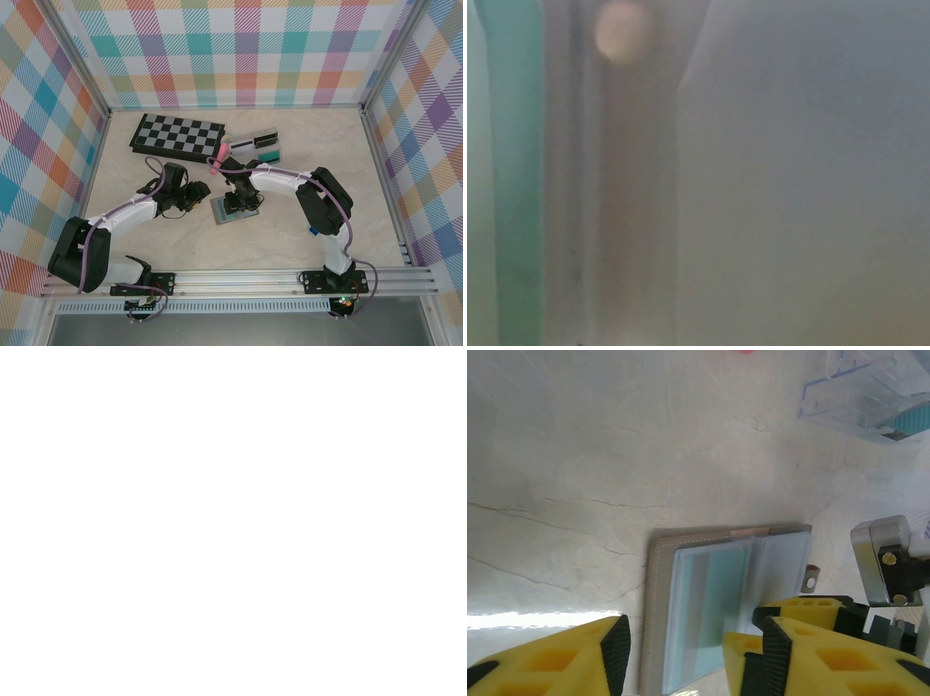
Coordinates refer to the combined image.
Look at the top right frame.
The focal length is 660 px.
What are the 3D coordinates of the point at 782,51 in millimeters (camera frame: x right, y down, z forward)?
(9, -13, 74)

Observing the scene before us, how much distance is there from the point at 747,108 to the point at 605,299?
31mm

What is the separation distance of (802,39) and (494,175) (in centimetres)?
3.9

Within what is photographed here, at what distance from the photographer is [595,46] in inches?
2.88

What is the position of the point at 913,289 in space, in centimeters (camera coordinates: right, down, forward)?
(2.5, 1.4, 8.2)

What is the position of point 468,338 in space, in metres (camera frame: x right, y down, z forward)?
(-0.032, 0.023, 0.087)

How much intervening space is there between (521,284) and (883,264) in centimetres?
4.5

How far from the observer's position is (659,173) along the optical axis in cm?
7.9

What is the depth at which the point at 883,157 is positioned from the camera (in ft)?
0.250

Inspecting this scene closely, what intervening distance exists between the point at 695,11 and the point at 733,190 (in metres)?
0.021

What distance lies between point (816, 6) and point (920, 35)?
0.43 inches

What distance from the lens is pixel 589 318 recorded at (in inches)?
3.42

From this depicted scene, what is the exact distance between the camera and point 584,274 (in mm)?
84

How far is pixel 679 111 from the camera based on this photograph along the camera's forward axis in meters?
0.076

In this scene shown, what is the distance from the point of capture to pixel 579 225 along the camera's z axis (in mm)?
81

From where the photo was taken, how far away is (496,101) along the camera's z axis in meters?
0.075

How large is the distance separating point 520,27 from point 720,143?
0.026m

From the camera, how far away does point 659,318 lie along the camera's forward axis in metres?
0.086
